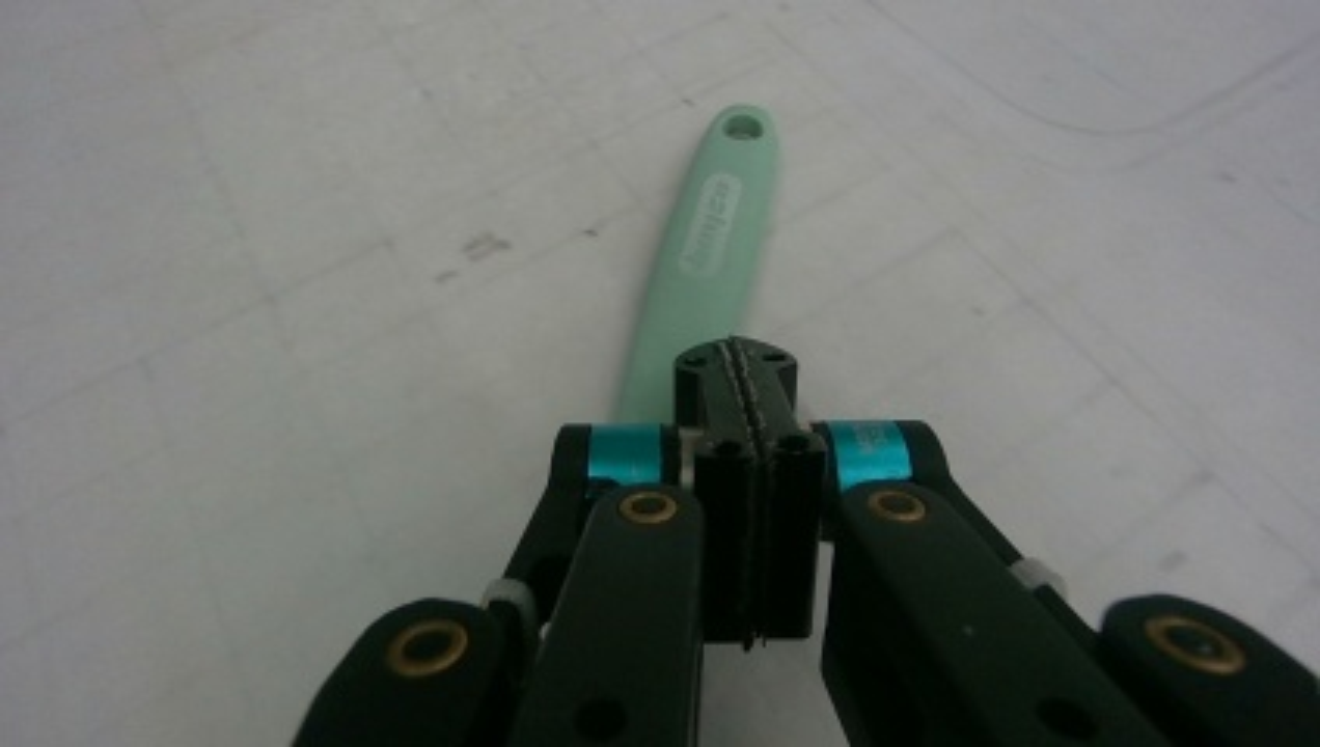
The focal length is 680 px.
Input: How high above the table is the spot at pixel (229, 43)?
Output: It's 0.0 cm up.
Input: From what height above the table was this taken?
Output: It's 10.7 cm up.
